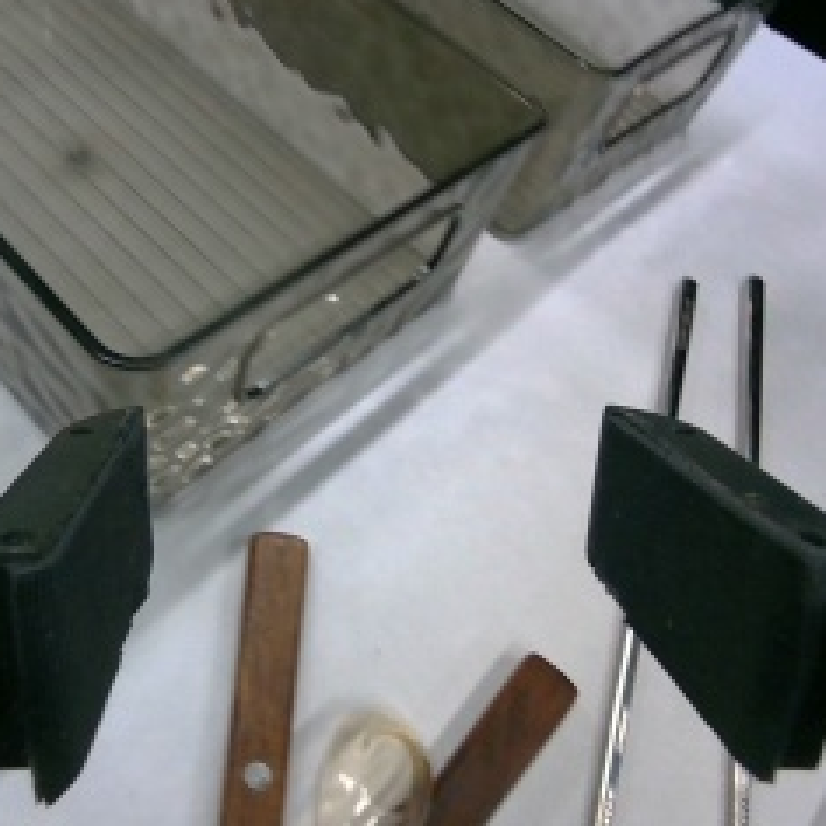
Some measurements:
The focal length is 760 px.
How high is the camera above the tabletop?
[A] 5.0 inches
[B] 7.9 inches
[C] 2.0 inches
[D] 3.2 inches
[B] 7.9 inches
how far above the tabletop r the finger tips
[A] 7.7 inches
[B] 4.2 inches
[B] 4.2 inches
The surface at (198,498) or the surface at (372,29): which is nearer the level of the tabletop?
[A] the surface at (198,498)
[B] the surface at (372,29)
[A] the surface at (198,498)
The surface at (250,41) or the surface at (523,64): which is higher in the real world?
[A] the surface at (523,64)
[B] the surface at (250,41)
[A] the surface at (523,64)
